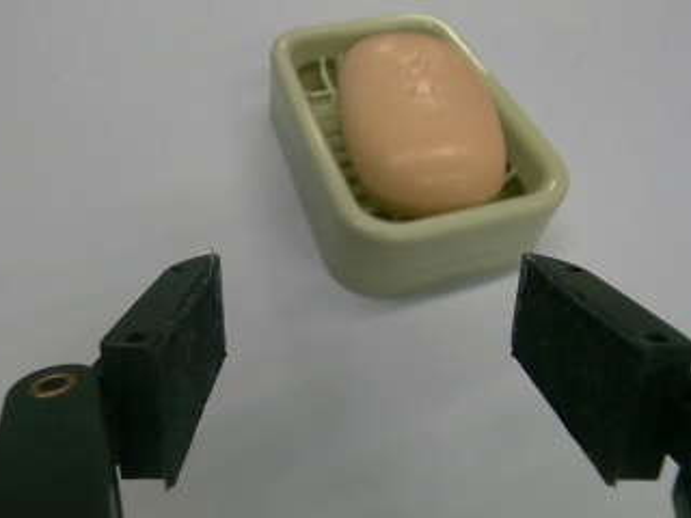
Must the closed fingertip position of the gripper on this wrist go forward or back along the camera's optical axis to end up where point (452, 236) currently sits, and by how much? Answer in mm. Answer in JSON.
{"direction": "forward", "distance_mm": 36}

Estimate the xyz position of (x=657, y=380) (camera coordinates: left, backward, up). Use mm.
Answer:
(-44, -69, -17)

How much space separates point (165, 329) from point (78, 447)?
21mm

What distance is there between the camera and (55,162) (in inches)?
7.58

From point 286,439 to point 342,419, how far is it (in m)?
0.02

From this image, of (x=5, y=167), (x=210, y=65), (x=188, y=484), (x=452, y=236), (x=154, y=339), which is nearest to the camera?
(x=154, y=339)

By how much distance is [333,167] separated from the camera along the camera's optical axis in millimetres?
158

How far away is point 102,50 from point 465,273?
0.711ft

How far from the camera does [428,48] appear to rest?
17.7 centimetres

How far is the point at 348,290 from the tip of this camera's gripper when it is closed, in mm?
55

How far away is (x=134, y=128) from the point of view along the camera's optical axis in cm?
20.8

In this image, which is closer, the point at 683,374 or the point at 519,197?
the point at 683,374

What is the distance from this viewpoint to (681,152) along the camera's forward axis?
0.738 feet

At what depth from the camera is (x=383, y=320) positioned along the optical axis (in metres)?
0.16

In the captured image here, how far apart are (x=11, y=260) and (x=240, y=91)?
0.413 feet

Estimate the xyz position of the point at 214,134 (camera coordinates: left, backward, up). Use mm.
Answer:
(59, -209, 56)

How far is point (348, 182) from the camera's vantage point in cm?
16.9

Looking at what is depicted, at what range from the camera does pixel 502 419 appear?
0.15 metres

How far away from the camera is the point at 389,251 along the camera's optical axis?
5.82 inches

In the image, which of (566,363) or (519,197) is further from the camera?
(519,197)

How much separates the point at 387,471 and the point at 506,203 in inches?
3.57

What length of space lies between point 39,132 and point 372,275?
16.4 centimetres

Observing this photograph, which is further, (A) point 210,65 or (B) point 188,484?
(A) point 210,65

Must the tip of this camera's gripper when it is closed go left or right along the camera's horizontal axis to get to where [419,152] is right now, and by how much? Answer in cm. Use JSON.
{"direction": "right", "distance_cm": 2.1}

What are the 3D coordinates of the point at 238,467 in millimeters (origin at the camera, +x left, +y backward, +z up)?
(31, -133, -60)

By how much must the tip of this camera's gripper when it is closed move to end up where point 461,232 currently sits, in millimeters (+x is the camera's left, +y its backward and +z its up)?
(-33, -36, 16)

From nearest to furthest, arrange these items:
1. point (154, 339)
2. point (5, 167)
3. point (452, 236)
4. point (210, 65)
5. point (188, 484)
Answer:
point (154, 339)
point (188, 484)
point (452, 236)
point (5, 167)
point (210, 65)
